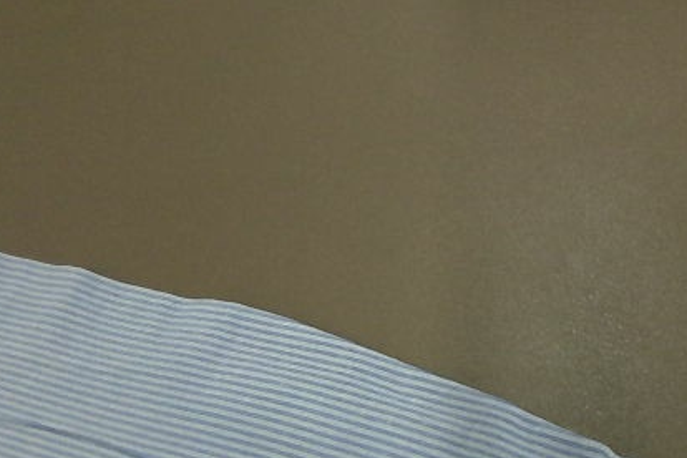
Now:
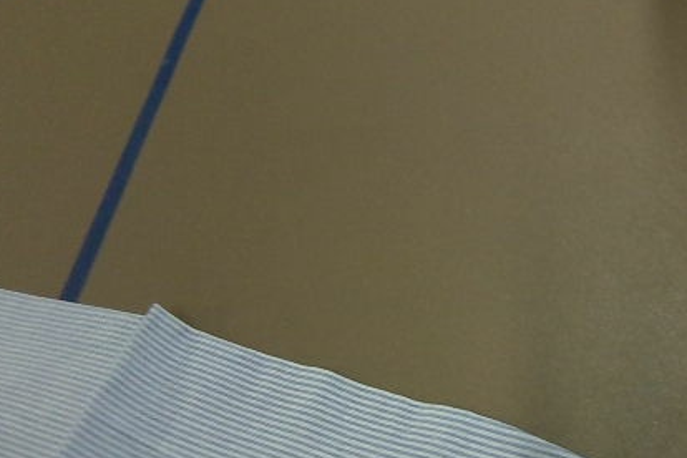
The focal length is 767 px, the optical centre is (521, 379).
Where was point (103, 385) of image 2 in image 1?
out of view
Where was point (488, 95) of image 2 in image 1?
out of view
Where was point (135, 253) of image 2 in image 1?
out of view
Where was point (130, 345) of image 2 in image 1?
out of view
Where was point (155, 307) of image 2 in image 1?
out of view
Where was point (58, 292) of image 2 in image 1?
out of view
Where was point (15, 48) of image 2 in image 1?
out of view
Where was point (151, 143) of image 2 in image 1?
out of view
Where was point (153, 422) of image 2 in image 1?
out of view
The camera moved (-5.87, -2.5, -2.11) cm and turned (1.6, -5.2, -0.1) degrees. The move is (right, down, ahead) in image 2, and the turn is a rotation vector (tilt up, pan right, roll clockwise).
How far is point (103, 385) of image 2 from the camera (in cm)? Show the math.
Same point in image 1: out of view, so can't triangulate
Depth by eye ≈ 29.7 cm
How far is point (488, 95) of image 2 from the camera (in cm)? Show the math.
Same point in image 1: out of view, so can't triangulate
Depth by eye ≈ 34.2 cm
